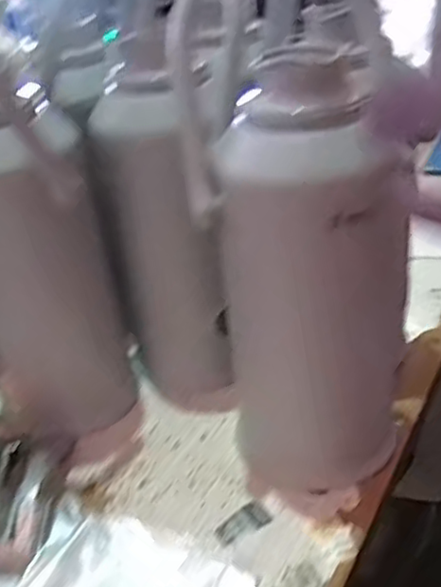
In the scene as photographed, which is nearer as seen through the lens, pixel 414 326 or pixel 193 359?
pixel 193 359

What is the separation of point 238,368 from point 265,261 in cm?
12.0

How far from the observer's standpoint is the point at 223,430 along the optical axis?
29.01 inches

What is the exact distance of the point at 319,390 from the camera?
24.50 inches

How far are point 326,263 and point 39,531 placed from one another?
1.188ft

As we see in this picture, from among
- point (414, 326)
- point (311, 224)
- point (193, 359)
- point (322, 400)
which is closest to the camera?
point (311, 224)

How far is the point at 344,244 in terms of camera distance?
548 millimetres

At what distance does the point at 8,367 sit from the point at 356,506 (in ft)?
1.271

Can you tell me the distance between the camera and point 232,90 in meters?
0.691

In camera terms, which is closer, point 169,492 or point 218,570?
point 218,570

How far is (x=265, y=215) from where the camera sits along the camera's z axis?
0.560 metres

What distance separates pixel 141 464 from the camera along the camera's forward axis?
699 mm

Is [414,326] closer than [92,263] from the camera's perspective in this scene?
No

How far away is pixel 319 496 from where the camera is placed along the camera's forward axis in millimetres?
629

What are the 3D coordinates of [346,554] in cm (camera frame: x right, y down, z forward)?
(11.4, 23.5, 57.0)

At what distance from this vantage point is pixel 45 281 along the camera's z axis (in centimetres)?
64.1

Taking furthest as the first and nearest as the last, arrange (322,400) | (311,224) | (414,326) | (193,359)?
(414,326) > (193,359) > (322,400) > (311,224)

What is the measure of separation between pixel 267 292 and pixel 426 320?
1.318ft

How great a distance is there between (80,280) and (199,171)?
19.1 centimetres

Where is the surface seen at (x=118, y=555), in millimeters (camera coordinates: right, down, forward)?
(-94, 242, 583)

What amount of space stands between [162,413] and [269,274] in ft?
0.831

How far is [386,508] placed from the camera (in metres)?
1.161

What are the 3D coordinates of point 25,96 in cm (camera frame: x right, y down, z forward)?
(-18.8, -18.7, 65.8)
